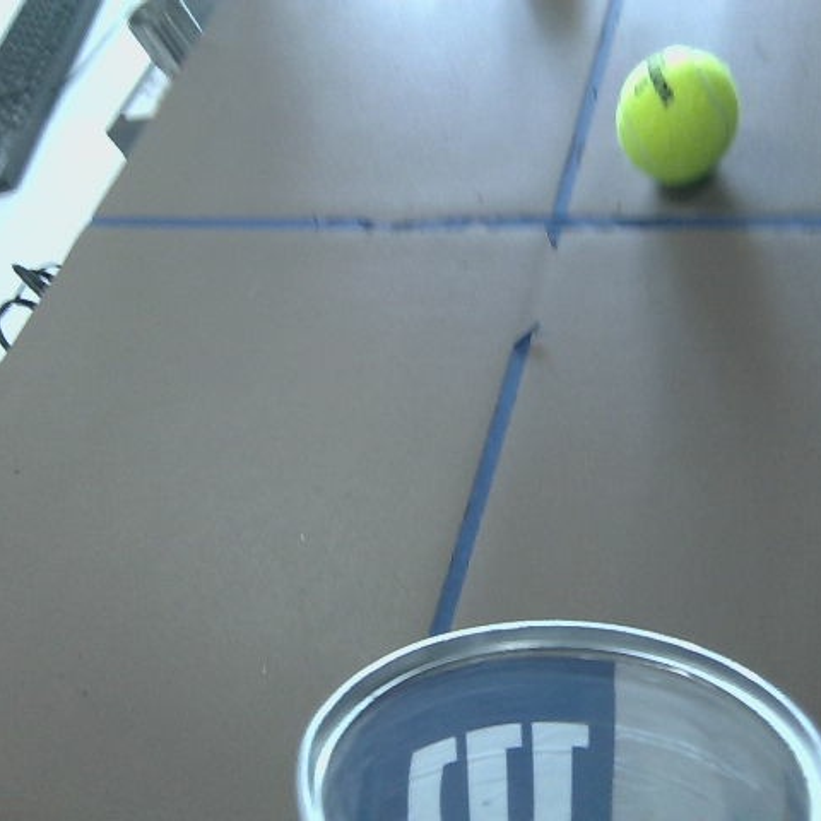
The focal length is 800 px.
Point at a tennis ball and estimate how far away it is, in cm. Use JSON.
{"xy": [678, 112], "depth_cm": 43.4}
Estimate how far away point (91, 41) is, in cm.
105.6
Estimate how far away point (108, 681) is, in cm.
41.9
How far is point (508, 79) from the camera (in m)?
0.592
